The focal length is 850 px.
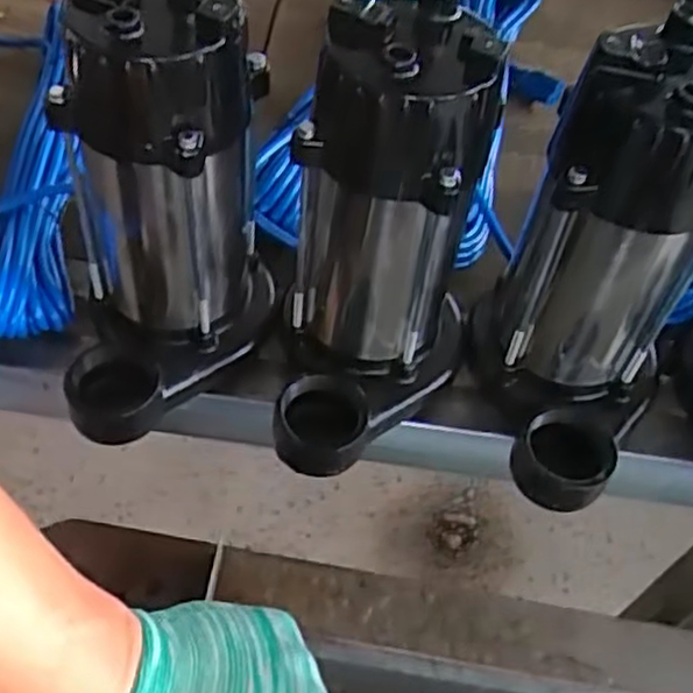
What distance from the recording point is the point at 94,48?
1.256 ft

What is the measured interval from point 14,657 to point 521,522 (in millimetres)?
1206

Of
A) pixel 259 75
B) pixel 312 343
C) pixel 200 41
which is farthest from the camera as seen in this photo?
pixel 312 343

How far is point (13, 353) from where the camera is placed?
1.791 feet

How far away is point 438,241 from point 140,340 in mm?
199

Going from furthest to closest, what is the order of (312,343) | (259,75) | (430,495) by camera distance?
(430,495) → (312,343) → (259,75)

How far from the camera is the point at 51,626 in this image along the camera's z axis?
30.9 cm

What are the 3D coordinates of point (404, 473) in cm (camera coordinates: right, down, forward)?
(9.7, 21.2, 142.0)

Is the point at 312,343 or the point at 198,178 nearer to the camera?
the point at 198,178

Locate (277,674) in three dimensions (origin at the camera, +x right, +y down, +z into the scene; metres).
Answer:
(-0.030, 0.141, 0.365)

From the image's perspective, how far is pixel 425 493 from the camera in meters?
1.402

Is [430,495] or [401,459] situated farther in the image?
[430,495]

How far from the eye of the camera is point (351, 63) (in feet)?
1.333

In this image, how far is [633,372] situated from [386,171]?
21.3 centimetres

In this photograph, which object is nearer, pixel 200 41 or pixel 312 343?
pixel 200 41

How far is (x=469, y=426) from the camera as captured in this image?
1.802 feet

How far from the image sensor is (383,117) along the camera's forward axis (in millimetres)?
392

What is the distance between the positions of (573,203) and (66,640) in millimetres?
302

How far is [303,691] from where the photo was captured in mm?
360

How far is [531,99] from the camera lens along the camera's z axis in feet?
2.472

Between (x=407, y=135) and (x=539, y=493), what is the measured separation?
22.9 centimetres

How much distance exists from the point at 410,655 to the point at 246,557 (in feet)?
0.349

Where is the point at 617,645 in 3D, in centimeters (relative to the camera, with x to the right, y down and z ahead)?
(15.1, 16.6, 48.0)
